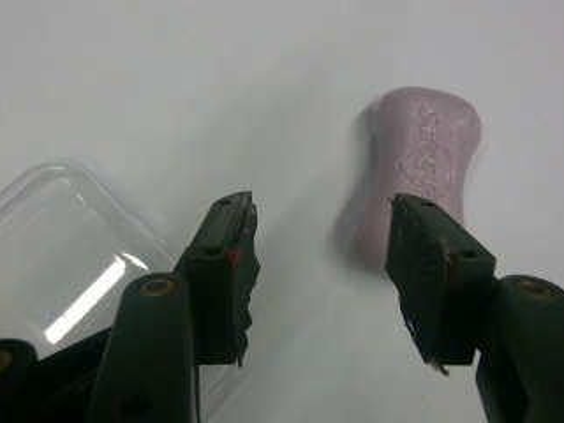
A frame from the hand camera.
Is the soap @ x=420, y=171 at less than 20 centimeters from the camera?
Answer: Yes
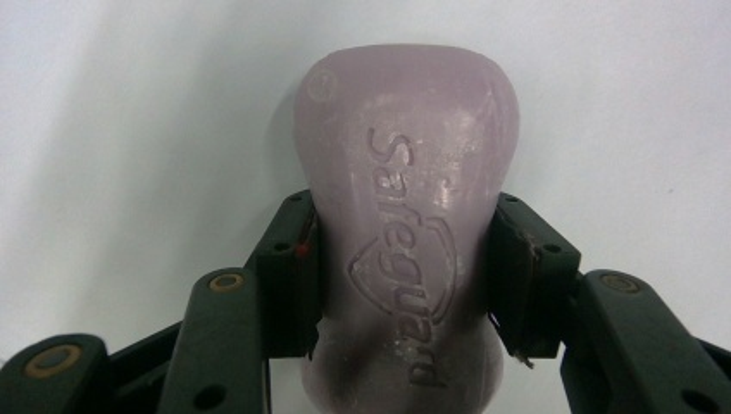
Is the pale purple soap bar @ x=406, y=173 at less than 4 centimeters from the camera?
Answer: No
